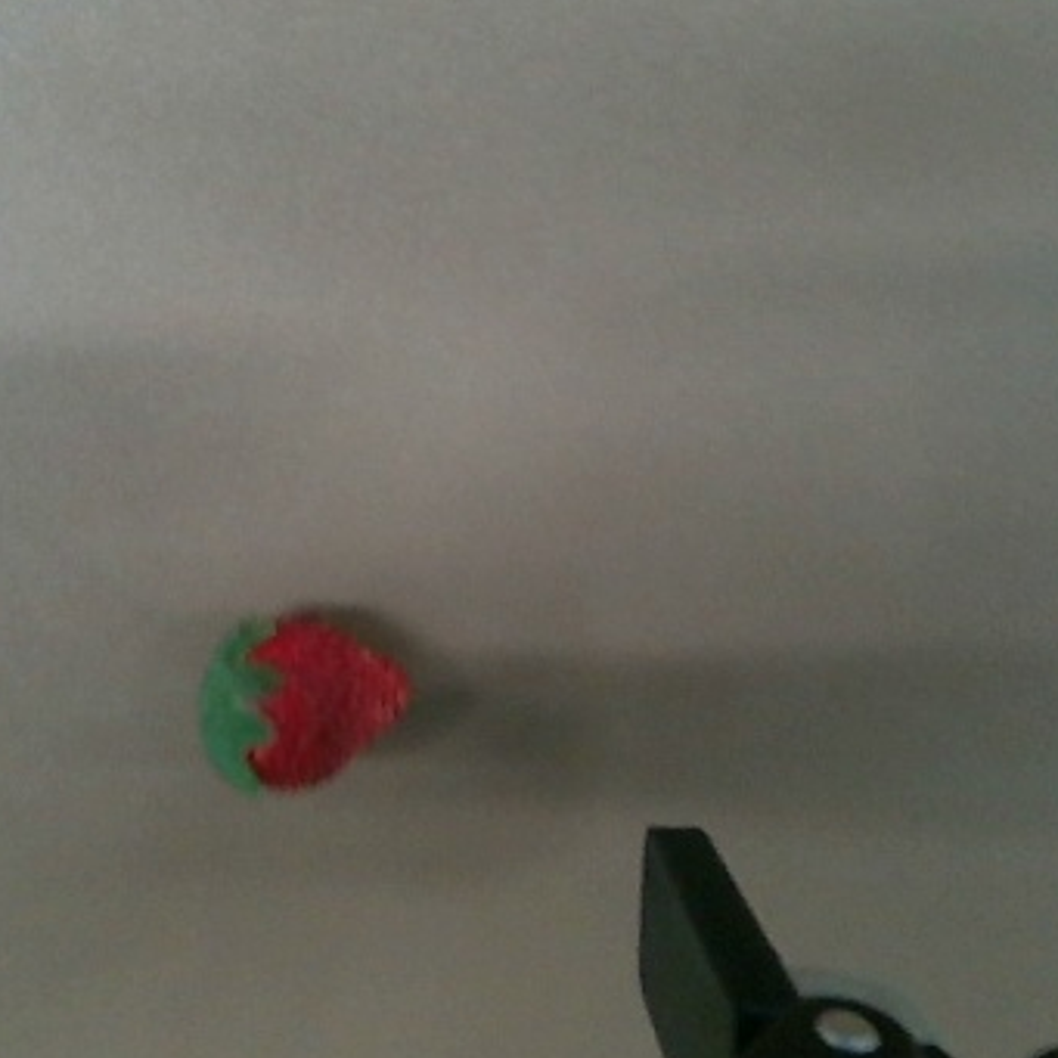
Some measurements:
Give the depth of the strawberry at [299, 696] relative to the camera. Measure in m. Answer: 0.202 m.
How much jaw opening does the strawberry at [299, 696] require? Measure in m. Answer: 0.030 m.
